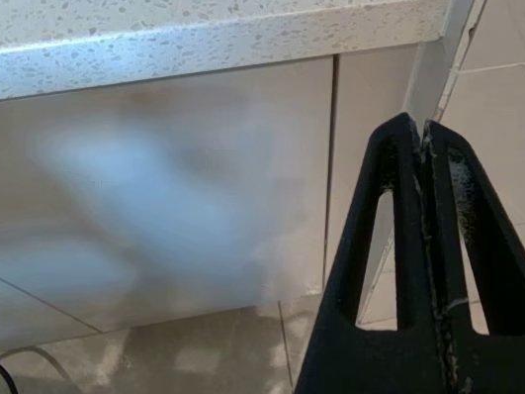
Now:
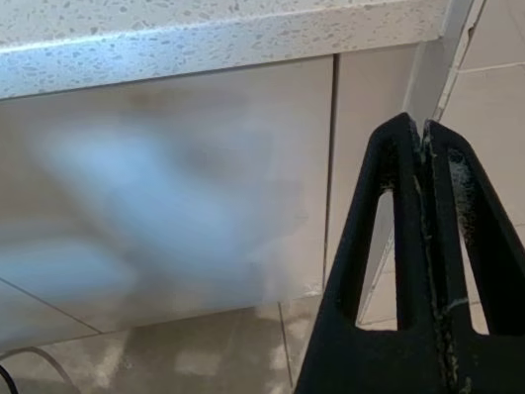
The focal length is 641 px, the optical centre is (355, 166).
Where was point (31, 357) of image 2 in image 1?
[30, 356]
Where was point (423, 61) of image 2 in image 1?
[423, 62]
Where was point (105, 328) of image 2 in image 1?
[104, 327]
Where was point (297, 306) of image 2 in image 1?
[297, 305]
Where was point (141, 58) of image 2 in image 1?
[140, 59]
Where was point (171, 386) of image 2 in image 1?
[171, 385]
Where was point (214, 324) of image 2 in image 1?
[213, 323]
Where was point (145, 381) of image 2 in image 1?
[145, 380]
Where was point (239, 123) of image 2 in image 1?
[239, 123]
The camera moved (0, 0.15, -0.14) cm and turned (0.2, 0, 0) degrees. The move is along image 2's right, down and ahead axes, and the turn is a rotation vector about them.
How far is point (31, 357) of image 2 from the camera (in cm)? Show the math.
In image 1: (30, 356)
Lens distortion: small
Corrected for the turn = (30, 356) rotated by (-0.2, 0, 0) degrees = (30, 358)
Shift in x = 30 − 31 = -1 px, too small to triangulate
Depth by eye ≈ 106.3 cm
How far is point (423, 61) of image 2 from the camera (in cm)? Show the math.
In image 1: (423, 62)
Lens distortion: small
Corrected for the turn = (423, 62) rotated by (-0.2, 0, 0) degrees = (423, 64)
Shift in y = 64 − 61 = 3 px, too small to triangulate
Depth by eye ≈ 41.3 cm
